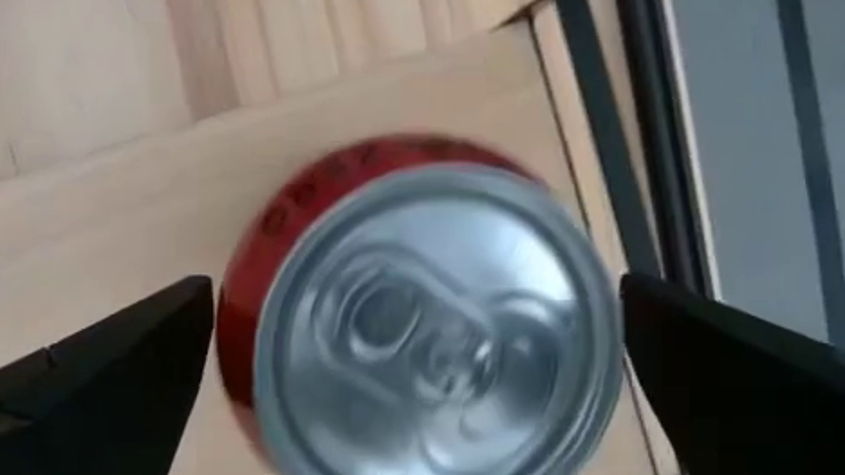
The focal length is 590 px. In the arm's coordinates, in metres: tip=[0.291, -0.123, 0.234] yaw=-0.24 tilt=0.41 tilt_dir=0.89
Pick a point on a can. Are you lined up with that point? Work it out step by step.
Can: pixel (417, 320)
Spot straight below the gripper: (424, 296)
Gap right in the picture ≈ -0.001 m
Gap up in the picture ≈ -0.004 m
Picture right, in the arm's axes = (cos(yaw), sin(yaw)) = (cos(-0.24), sin(-0.24)) = (0.971, -0.238)
Picture up, in the arm's axes = (-sin(yaw), cos(yaw)) = (0.238, 0.971)
Move = gap right × picture right + gap up × picture up = -0.001 × (0.971, -0.238) + (-0.004) × (0.238, 0.971) = (-0.002, -0.004) m
Goal = tip + move = (0.291, -0.123) + (-0.002, -0.004) = (0.289, -0.127) m
Length of the move = √((-0.002)² + (-0.004)²) = 0.004 m
Lined up (within 0.02 m)? 0.004 < 0.02, so yes
